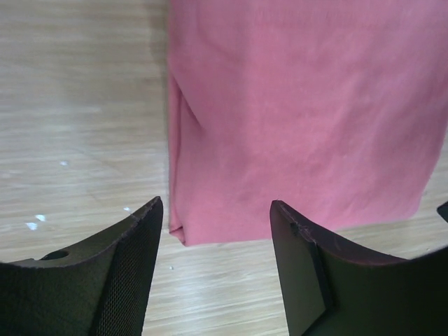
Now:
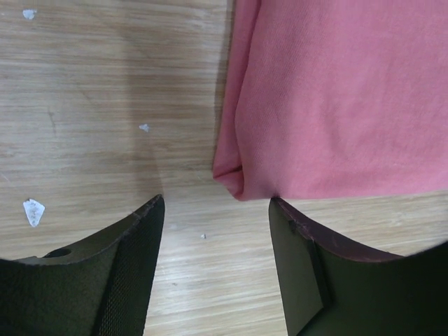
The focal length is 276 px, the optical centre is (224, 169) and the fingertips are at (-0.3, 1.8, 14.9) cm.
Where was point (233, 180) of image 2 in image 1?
[180, 234]
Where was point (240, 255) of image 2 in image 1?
[199, 279]
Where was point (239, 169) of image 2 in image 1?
[181, 228]
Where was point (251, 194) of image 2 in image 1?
[191, 242]
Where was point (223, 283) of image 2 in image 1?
[191, 298]
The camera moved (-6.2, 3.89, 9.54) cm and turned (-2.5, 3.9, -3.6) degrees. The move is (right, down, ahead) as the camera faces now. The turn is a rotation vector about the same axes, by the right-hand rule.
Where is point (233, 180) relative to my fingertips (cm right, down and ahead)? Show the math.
Same point in image 1: (180, 234)
Lens distortion: small
With the camera's turn undone = (180, 234) rotated by (2.5, -3.9, 3.6) degrees = (157, 219)
Disparity in x = 157 - 233 = -76 px
Pixels from centre = 157 - 224 = -67 px
Depth = (focal length * move right - pixels from centre * move ahead) / disparity = (276 * (-6.2) - (-67) * 9.54) / (-76) = (-1711.2 - (-639.18)) / (-76) = -1072.02 / (-76) = 14.1 cm
Right of the camera = (x - centre x) * depth / focal length = (233 - 224) * 14.1 / 276 = 0.5 cm
Down from the camera = (y - centre y) * depth / focal length = (180 - 169) * 14.1 / 276 = 0.6 cm
Offset = (right, down, depth) - fingertips = (0.5, 0.6, 14.1) - (-0.3, 1.8, 14.9) = (0.8, -1.2, -0.8) cm
Between the fingers? maybe
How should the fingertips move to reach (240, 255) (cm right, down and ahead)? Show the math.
Same point in image 1: (199, 279)
Lens distortion: small
With the camera's turn undone = (199, 279) rotated by (2.5, -3.9, 3.6) degrees = (174, 264)
Disparity in x = 174 - 240 = -66 px
Pixels from centre = 174 - 224 = -50 px
Depth = (focal length * move right - pixels from centre * move ahead) / disparity = (276 * (-6.2) - (-50) * 9.54) / (-66) = (-1711.2 - (-477)) / (-66) = -1234.2 / (-66) = 18.7 cm
Right of the camera = (x - centre x) * depth / focal length = (240 - 224) * 18.7 / 276 = 1.1 cm
Down from the camera = (y - centre y) * depth / focal length = (255 - 169) * 18.7 / 276 = 5.8 cm
Offset = (right, down, depth) - fingertips = (1.1, 5.8, 18.7) - (-0.3, 1.8, 14.9) = (1.4, 4.0, 3.8) cm
Between the fingers? no
